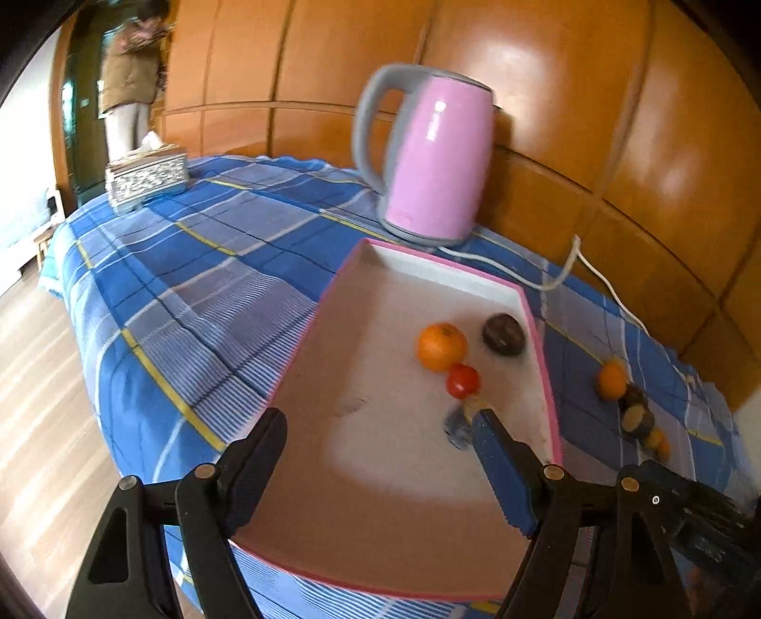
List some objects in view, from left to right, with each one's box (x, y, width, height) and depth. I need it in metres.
white tray: [234, 240, 327, 360]; 0.156 m
pink electric kettle: [352, 63, 142, 183]; 0.309 m
orange fruit: [417, 322, 51, 50]; 0.210 m
red tomato: [446, 363, 34, 36]; 0.202 m
dark brown mushroom: [482, 313, 44, 44]; 0.252 m
orange fruit: [596, 359, 32, 41]; 0.238 m

